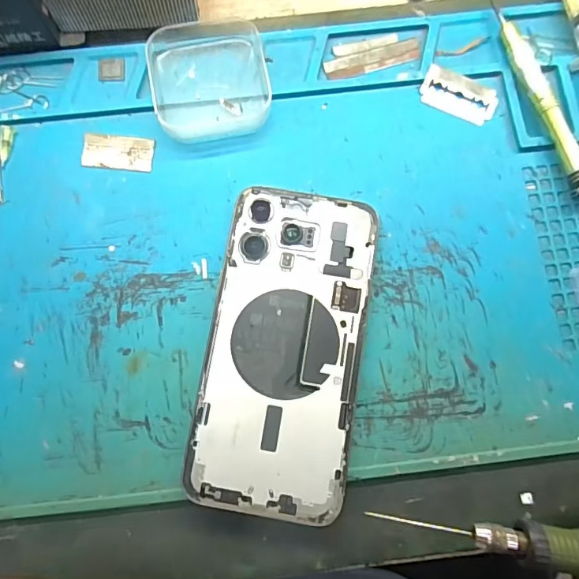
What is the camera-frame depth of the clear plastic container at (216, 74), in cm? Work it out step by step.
Edges: (148, 83), (270, 84)
True size across the line of sight ~ 6.8 cm
Size in the image = sqrt((270 - 148)**2 + (84 - 83)**2) = 122 px
Focal length ~ 450 px
Distance from the camera = focal length * true size / size in the image = 450 * 6.8 / 122 = 25.1 cm
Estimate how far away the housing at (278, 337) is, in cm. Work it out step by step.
Edges: (312, 194), (257, 516)
True size across the line of sight ~ 16.5 cm
Size in the image = sqrt((312 - 257)**2 + (516 - 194)**2) = 327 px
Distance from the camera = focal length * true size / size in the image = 450 * 16.5 / 327 = 22.7 cm
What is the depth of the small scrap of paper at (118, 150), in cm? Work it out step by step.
Edges: (82, 149), (153, 156)
True size across the line of sight ~ 4.0 cm
Size in the image = sqrt((153 - 82)**2 + (156 - 149)**2) = 71 px
Distance from the camera = focal length * true size / size in the image = 450 * 4.0 / 71 = 25.4 cm
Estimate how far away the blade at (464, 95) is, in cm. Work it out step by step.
Edges: (422, 82), (495, 112)
True size across the line of sight ~ 4.5 cm
Size in the image = sqrt((495 - 422)**2 + (112 - 82)**2) = 79 px
Distance from the camera = focal length * true size / size in the image = 450 * 4.5 / 79 = 25.6 cm
